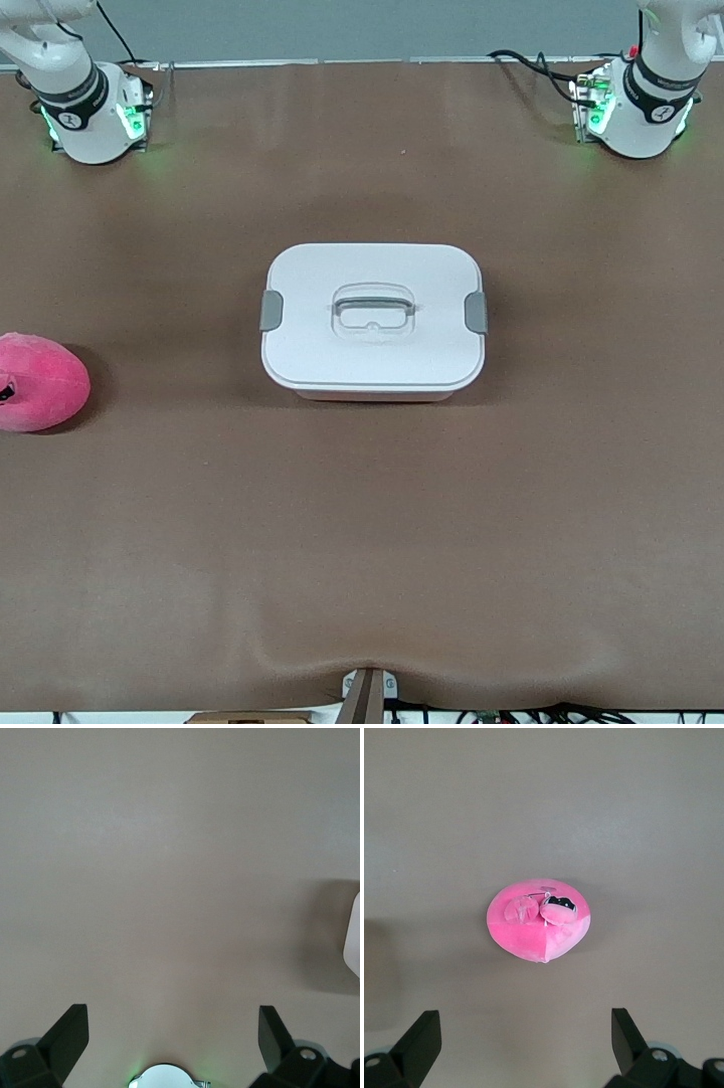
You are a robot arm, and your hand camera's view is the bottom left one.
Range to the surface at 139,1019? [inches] 27.4 in
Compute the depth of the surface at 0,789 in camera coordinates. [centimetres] 64.0 cm
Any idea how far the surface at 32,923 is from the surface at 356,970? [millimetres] 692 mm
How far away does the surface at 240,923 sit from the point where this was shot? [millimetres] 639 mm
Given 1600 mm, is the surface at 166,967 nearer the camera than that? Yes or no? yes
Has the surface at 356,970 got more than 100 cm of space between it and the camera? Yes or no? no
